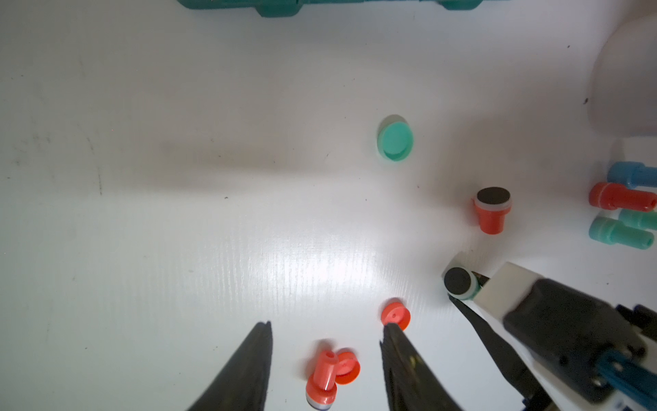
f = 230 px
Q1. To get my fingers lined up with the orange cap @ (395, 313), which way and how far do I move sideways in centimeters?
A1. right by 6.3cm

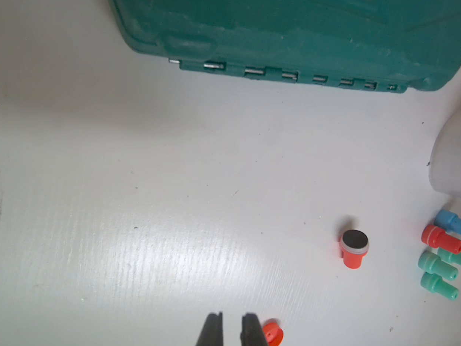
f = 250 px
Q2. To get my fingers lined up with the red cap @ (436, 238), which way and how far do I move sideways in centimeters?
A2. right by 26.4cm

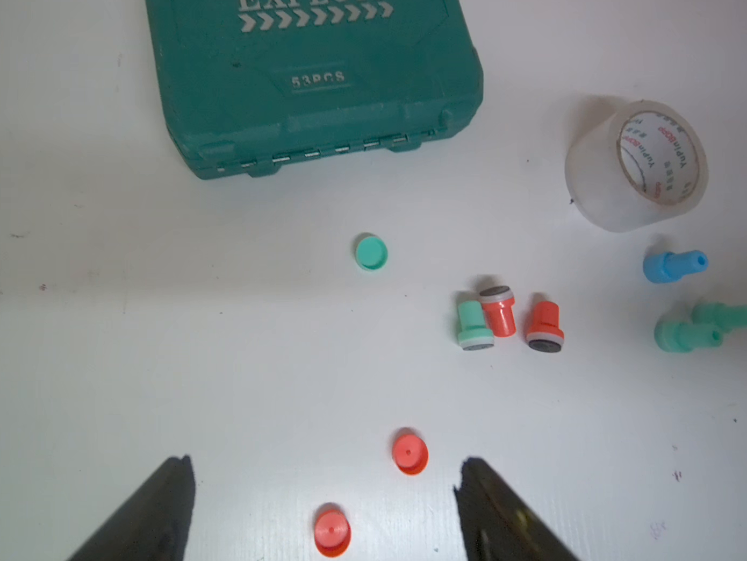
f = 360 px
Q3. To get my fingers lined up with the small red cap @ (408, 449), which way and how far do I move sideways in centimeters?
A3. right by 6.3cm

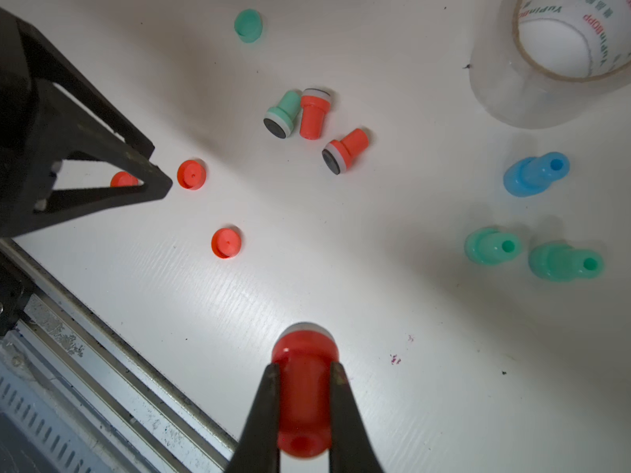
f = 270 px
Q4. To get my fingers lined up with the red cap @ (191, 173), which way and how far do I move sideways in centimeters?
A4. left by 11.1cm

